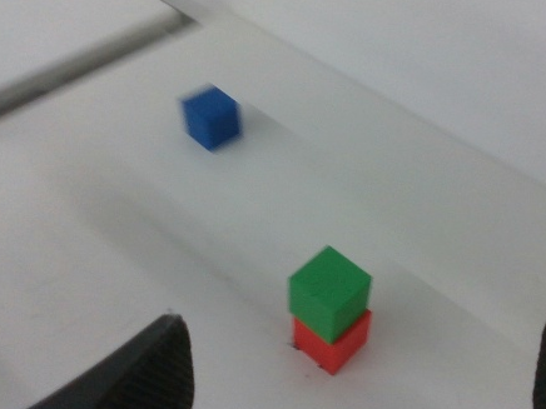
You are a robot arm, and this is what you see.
- need width of the small matte green cube at 329,283
Answer in cm. Answer in JSON.
- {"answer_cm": 7.0}
- What distance is the red cube at 329,355 from the camera at (cm)? Answer in JSON.
- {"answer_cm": 49.6}
- Find the distance between the small matte green cube at 329,283 and the camera. Answer in cm. Answer in JSON.
- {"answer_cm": 45.8}
